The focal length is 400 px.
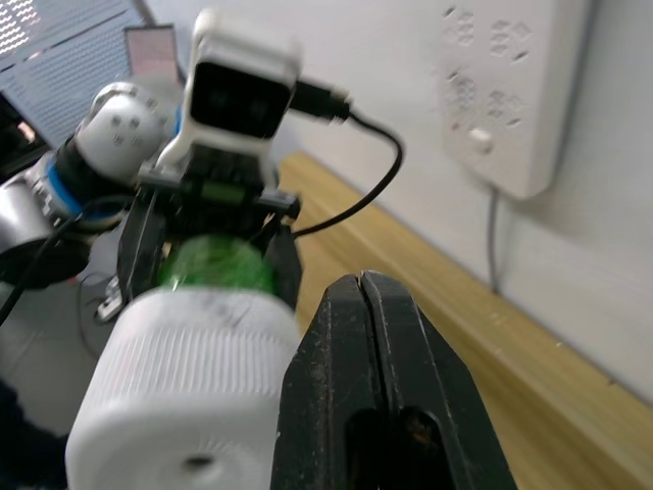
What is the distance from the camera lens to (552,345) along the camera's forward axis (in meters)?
0.364

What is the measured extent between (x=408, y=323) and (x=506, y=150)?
0.233 m

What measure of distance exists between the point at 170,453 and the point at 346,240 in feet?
1.441

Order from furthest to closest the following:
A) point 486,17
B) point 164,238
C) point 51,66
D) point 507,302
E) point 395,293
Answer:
1. point 51,66
2. point 507,302
3. point 486,17
4. point 164,238
5. point 395,293

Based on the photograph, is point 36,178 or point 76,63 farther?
point 76,63

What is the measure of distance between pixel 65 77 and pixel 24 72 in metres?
0.093

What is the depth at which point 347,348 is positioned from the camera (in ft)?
0.215

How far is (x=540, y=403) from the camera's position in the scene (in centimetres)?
33.5

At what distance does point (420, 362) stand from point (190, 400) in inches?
2.05

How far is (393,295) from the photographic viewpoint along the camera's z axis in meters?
0.079

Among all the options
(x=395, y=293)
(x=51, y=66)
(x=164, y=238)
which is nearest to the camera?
(x=395, y=293)

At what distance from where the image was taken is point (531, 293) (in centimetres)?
39.4

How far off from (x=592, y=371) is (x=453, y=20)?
1.001ft

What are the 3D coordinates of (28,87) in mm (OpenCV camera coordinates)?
(-829, -422, 1097)

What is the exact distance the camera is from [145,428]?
0.085m

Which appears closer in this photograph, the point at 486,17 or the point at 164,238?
the point at 164,238

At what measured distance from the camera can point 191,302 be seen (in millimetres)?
112

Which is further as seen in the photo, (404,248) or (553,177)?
(404,248)

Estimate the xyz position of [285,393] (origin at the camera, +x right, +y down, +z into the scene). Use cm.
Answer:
(-0.7, 2.4, 6.2)

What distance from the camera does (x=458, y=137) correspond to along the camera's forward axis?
298 millimetres

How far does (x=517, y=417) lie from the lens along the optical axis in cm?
33.2

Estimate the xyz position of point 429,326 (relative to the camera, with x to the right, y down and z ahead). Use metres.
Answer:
(0.019, 0.016, 0.075)

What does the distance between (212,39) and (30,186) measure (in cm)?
22.0
